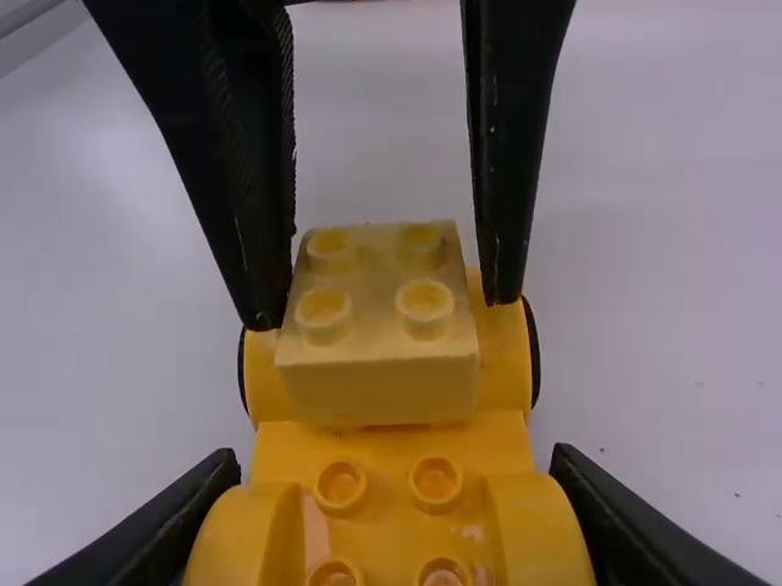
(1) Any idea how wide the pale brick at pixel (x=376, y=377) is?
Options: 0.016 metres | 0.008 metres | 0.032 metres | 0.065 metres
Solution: 0.032 metres
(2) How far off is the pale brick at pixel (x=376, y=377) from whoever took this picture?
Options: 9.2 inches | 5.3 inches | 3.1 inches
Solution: 3.1 inches
